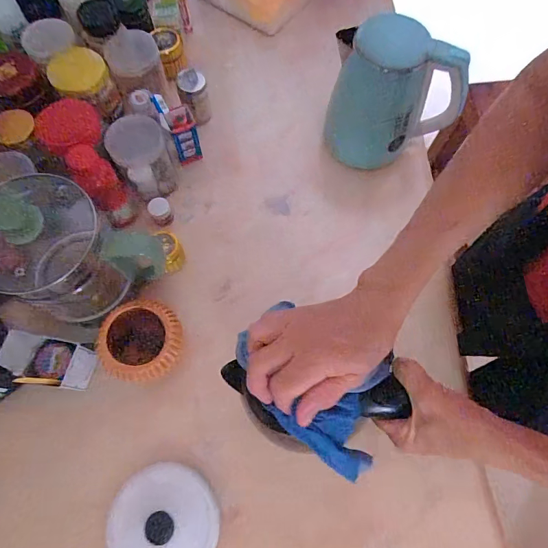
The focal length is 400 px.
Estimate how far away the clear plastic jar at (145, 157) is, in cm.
63.2
